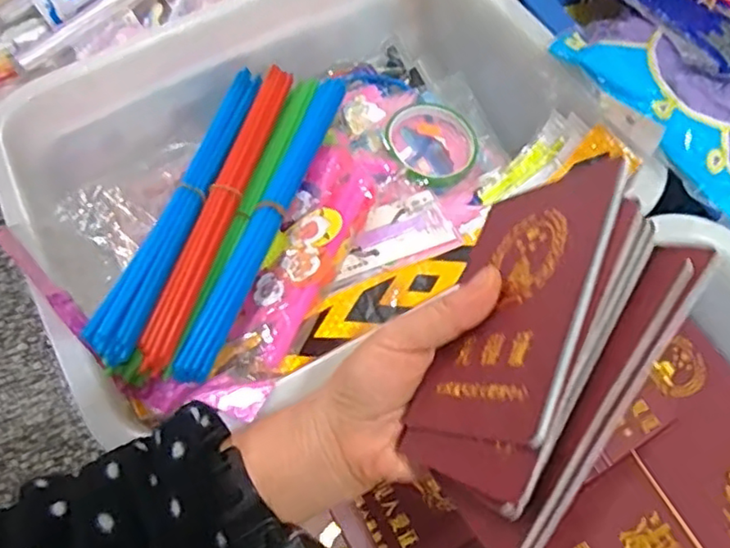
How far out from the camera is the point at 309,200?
1.697 feet

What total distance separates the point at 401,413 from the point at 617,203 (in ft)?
0.431

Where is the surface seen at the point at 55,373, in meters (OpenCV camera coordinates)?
(-0.550, 0.177, 1.092)

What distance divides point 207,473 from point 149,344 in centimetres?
13.1

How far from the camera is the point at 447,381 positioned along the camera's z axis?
0.278 metres

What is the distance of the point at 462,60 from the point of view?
661mm

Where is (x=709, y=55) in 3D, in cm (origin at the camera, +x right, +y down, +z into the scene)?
(24.8, -15.8, 47.2)

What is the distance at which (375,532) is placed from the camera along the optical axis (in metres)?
0.430

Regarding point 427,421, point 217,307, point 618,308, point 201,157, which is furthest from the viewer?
point 201,157

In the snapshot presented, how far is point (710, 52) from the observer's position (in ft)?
1.553

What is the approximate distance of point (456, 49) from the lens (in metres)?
0.658

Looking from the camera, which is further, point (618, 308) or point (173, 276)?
point (173, 276)

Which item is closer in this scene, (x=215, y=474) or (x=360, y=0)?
(x=215, y=474)

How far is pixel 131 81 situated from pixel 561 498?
498 millimetres

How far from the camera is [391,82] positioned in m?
0.642

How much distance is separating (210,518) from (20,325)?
100.4cm

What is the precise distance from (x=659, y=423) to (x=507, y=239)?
0.107 meters

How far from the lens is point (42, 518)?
30.4 cm

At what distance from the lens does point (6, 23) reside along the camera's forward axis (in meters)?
0.655

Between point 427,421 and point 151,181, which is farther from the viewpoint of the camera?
point 151,181

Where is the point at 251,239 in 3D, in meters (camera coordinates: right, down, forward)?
(-0.087, -0.026, 0.479)

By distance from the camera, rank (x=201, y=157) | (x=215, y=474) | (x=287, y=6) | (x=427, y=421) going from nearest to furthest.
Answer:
1. (x=427, y=421)
2. (x=215, y=474)
3. (x=201, y=157)
4. (x=287, y=6)

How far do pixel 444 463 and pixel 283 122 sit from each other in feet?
1.268
